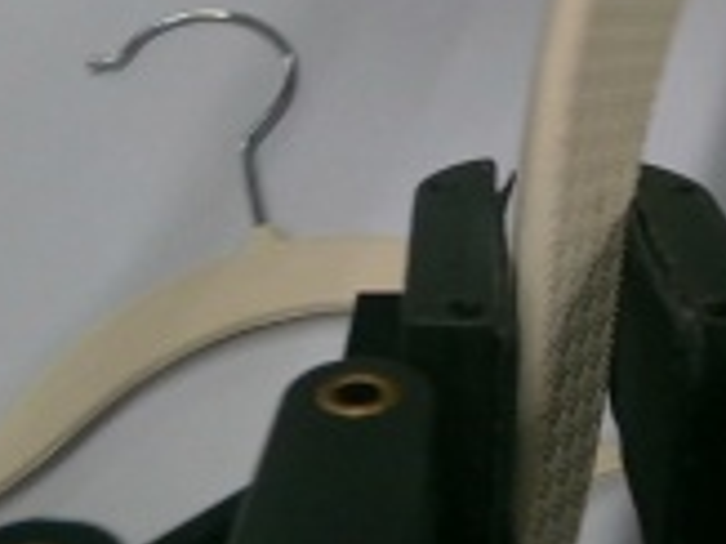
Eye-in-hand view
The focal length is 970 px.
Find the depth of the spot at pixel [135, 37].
26.3 cm
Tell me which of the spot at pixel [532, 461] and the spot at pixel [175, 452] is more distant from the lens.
the spot at pixel [175, 452]
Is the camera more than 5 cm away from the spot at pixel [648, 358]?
yes
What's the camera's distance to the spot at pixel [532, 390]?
8.8 cm
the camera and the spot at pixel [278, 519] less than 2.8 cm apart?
no
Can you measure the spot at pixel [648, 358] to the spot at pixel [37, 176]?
19.0 cm
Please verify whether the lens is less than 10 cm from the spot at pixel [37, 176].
no
